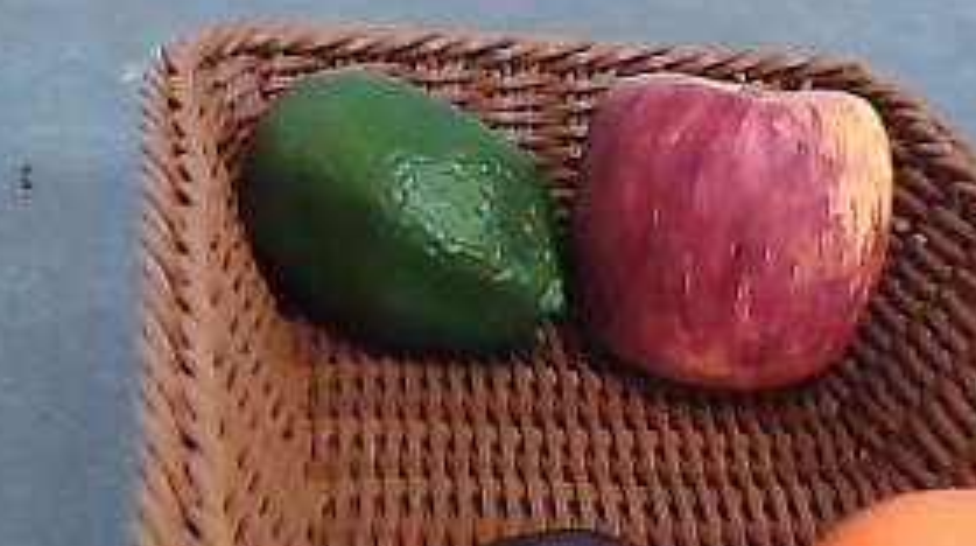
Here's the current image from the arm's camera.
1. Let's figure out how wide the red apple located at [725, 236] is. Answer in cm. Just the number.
6.6
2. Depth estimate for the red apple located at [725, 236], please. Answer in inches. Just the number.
13.2
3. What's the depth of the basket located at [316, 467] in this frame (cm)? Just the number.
33.6
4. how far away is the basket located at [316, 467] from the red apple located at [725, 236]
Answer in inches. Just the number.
3.9
